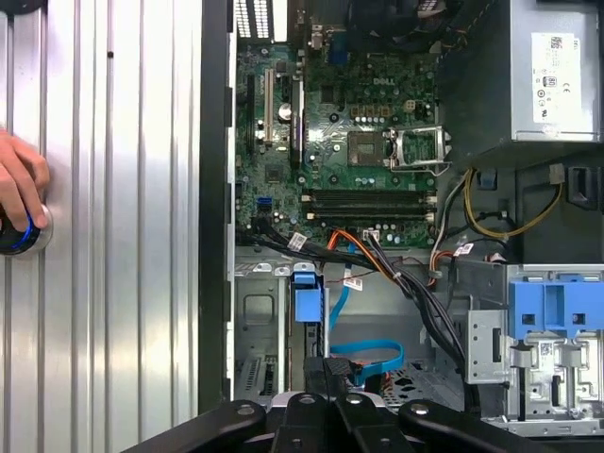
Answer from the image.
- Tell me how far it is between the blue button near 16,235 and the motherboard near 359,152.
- Roughly 40.2 centimeters.
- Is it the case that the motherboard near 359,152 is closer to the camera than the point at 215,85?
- no
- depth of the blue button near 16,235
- I'd say 41.3 centimeters.
